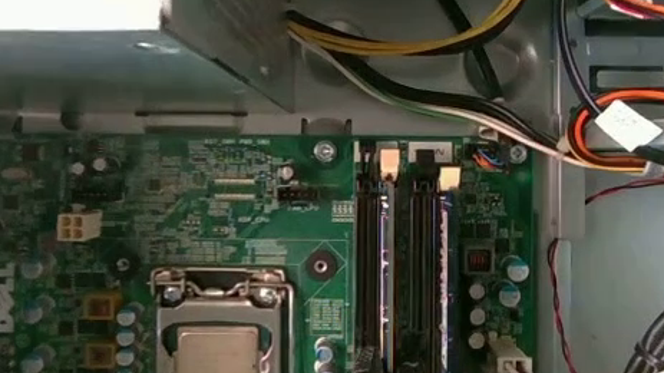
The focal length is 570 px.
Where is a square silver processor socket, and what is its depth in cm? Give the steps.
Pixel: (220, 365)
Endpoints: (174, 371), (260, 371)
Apparent span = 260 - 174 = 86 px
Actual span ≈ 3.2 cm
Depth = focal length · actual span / apparent span = 570 · 3.2 / 86 = 21.2 cm
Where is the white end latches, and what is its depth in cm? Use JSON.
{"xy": [387, 161], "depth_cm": 20.1}
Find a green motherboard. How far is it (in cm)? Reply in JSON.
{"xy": [228, 201], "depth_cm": 21.6}
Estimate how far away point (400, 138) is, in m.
0.21
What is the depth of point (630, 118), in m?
0.14
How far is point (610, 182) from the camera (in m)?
0.23
